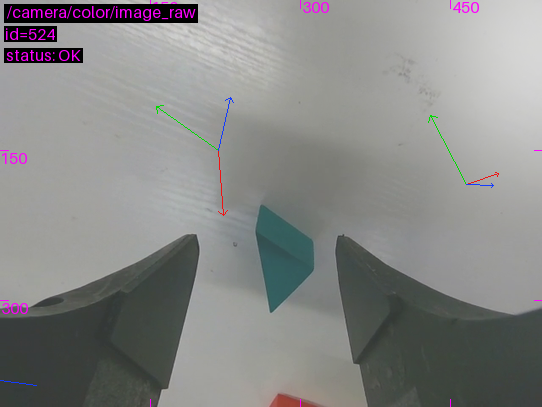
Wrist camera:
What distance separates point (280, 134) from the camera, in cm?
The range from the camera to point (280, 134) is 14.9cm.
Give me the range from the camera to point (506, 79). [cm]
Seen from the camera, point (506, 79) lies at a depth of 13.4cm.
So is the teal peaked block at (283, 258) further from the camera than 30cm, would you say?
No
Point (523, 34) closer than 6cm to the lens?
No
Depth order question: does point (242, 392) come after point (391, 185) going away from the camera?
Yes
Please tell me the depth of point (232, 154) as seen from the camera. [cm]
Point (232, 154) has a depth from the camera of 15.5cm.
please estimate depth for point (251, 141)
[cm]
Point (251, 141) is at a depth of 15.2cm.
